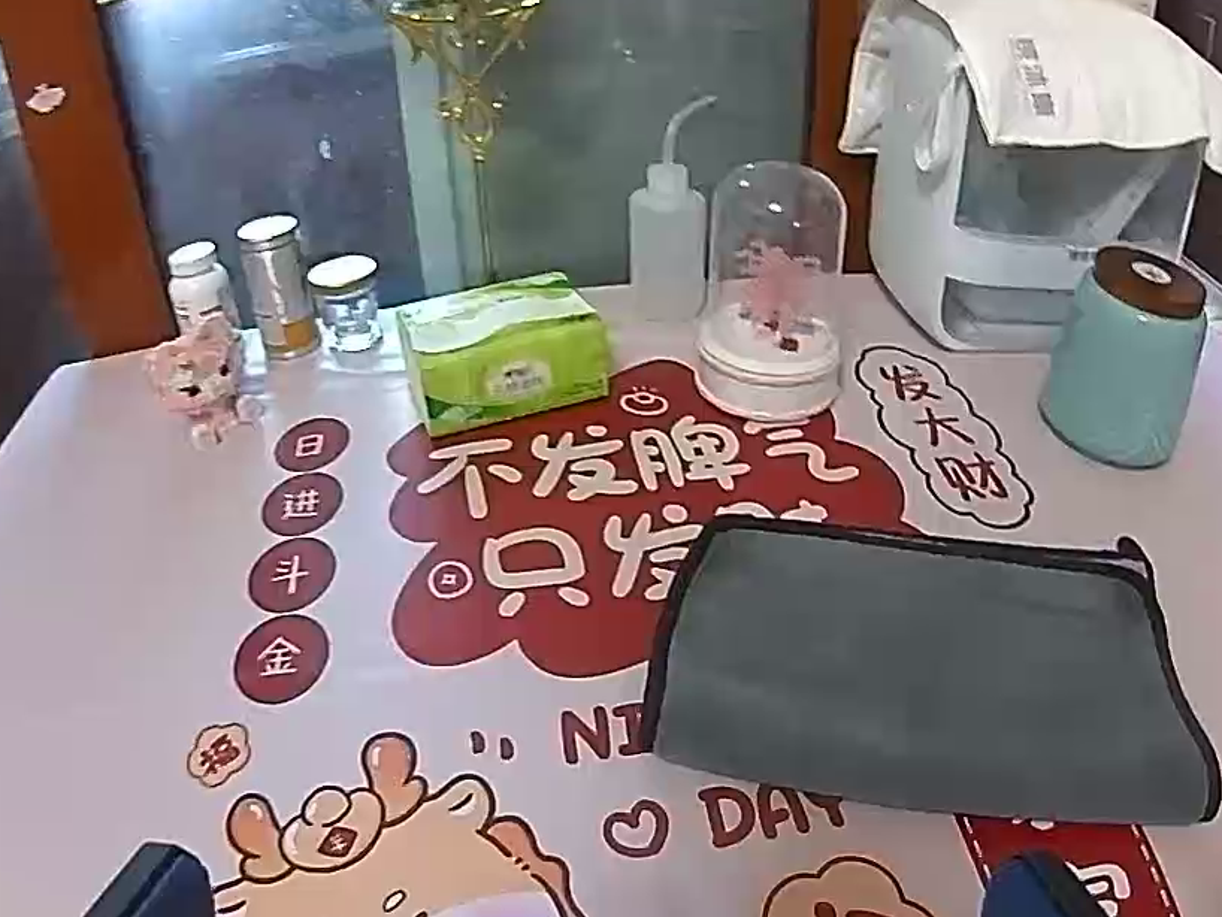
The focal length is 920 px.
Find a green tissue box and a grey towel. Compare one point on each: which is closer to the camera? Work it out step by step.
Green tissue box: at (505, 353), depth ≈ 60.0 cm
Grey towel: at (923, 674), depth ≈ 45.2 cm
Compare the depths: 45.2 < 60.0
Closer: grey towel
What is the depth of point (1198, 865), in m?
0.366
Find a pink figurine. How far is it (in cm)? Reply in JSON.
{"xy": [206, 383], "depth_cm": 61.8}
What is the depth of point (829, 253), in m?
0.571
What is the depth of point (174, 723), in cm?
45.9
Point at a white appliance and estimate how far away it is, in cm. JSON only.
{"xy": [1028, 166], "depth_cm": 59.7}
